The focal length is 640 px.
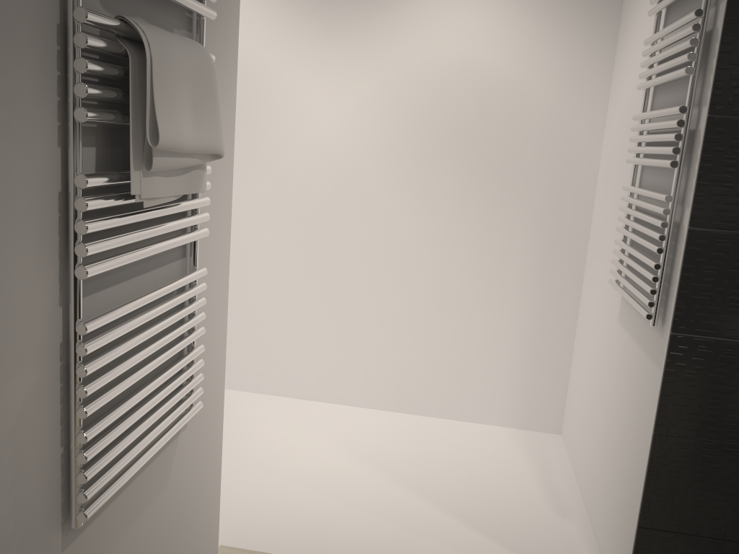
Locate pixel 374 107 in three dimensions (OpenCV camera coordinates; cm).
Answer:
(2, -67, 286)

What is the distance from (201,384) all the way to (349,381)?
156cm

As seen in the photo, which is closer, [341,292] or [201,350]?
[201,350]

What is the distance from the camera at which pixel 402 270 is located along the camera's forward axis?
2.97m

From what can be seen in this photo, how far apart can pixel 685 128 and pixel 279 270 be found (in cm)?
192

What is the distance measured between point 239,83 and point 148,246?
1944mm

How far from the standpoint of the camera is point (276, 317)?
10.2ft

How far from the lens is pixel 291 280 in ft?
10.0

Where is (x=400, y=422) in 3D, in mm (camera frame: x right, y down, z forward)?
(143, 777, 2985)

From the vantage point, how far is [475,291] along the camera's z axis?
2933mm

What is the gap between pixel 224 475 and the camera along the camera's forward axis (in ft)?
7.92

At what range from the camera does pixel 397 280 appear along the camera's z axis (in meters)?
2.98

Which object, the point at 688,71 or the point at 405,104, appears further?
the point at 405,104

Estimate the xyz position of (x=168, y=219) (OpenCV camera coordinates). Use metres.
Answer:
(-0.41, -0.08, 1.32)

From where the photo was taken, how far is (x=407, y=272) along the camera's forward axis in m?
2.97

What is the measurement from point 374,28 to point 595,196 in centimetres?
121

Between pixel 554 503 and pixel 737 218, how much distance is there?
1317mm

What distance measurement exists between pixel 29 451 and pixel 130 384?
8.5 inches

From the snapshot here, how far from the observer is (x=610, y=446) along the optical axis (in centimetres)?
213

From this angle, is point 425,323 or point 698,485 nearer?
point 698,485

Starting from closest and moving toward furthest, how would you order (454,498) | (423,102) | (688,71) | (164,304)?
(164,304), (688,71), (454,498), (423,102)

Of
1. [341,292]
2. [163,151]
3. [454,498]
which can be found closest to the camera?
[163,151]

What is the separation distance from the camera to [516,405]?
9.82ft
